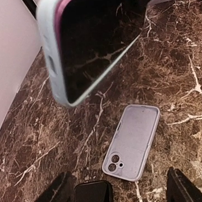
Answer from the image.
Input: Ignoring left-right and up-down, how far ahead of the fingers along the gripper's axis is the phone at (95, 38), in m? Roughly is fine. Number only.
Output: 0.06
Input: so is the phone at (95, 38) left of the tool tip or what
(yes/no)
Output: Yes
